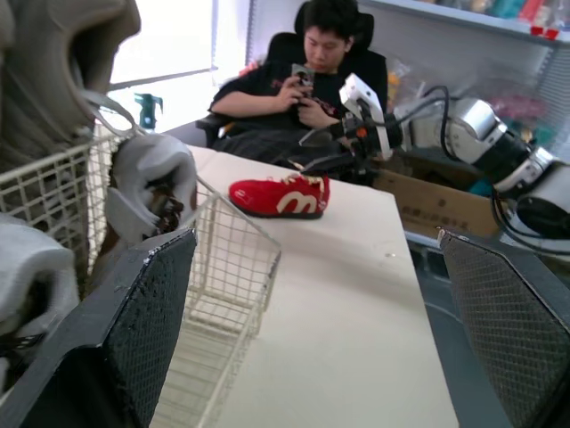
Edge to edge, the red shoe spans 0.06 m.
Along its longest axis, the red shoe measures 0.16 m.
The black shirt and the red shoe differ in depth, and the closer of them is the red shoe.
The vector from the red shoe at [299, 196] to the black shirt at [262, 82] has a length of 0.86 m.
